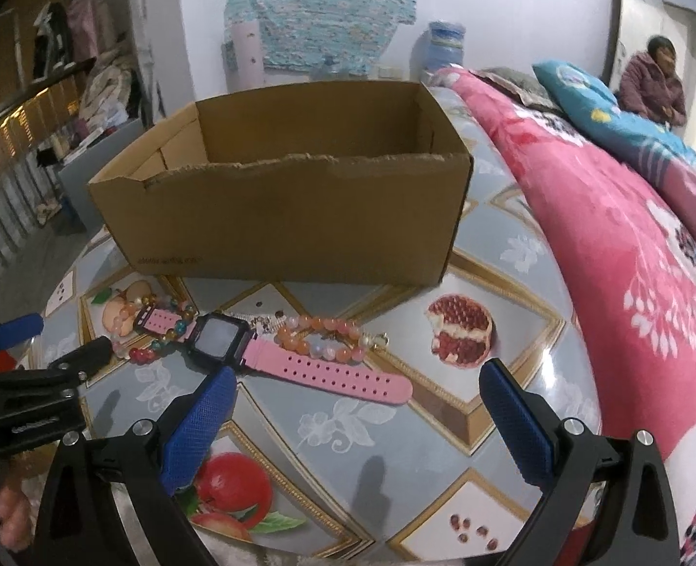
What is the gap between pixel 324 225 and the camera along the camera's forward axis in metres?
0.195

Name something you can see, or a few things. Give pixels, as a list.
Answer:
- person (653, 82)
- pink floral blanket (626, 253)

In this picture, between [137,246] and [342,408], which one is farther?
[137,246]

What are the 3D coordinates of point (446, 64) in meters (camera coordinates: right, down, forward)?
(0.652, -1.466, 1.538)

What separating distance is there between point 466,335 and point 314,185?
0.146m

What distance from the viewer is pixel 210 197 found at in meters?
0.180

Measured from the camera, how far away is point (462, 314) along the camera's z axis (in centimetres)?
21.6

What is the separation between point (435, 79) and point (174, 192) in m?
0.965

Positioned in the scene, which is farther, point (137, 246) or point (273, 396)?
point (137, 246)

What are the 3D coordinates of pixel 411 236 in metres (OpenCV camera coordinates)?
(0.043, -0.031, 0.197)

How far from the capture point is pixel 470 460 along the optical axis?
147 millimetres

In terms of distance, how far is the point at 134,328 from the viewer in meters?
0.216

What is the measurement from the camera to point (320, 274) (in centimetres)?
23.4

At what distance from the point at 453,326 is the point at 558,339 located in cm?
9.0

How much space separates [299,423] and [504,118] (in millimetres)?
590

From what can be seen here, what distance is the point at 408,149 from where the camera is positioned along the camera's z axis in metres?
0.354

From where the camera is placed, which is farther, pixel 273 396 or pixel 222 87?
pixel 222 87

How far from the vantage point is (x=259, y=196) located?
179 millimetres
